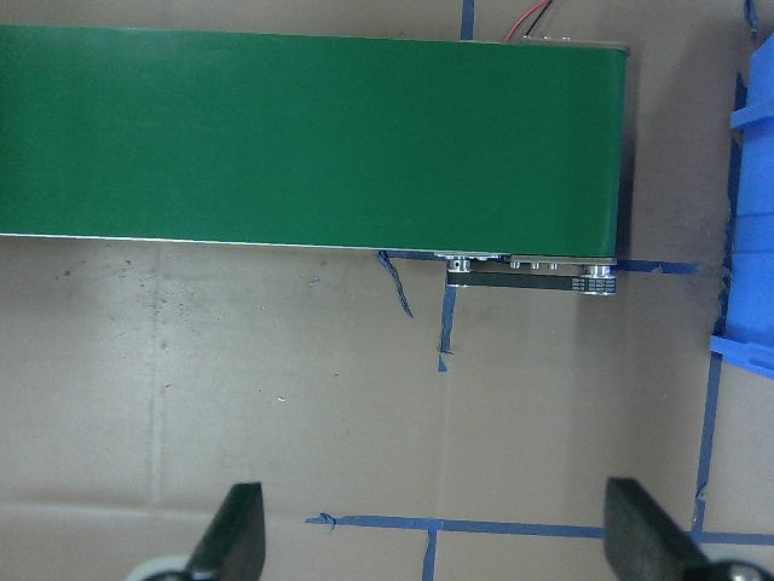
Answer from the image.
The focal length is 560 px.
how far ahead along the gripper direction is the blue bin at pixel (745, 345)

Around 28.2 cm forward.

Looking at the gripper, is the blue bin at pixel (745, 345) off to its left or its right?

Right!

